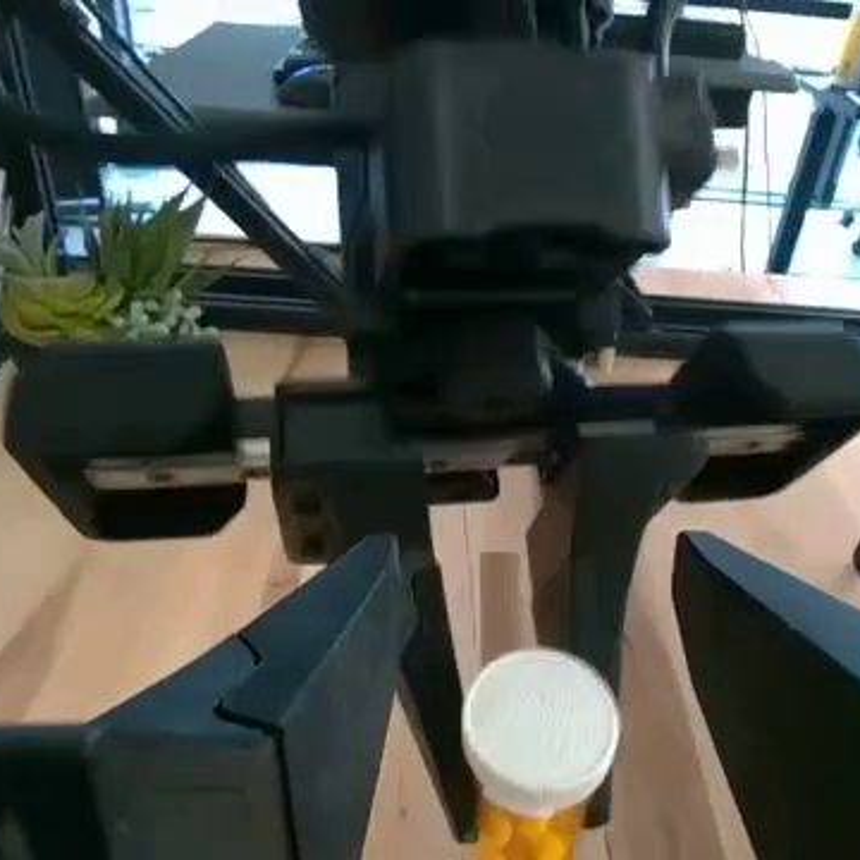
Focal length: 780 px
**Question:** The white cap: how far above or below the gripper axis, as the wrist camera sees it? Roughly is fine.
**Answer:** 3 cm down.

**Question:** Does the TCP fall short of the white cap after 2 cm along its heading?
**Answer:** no

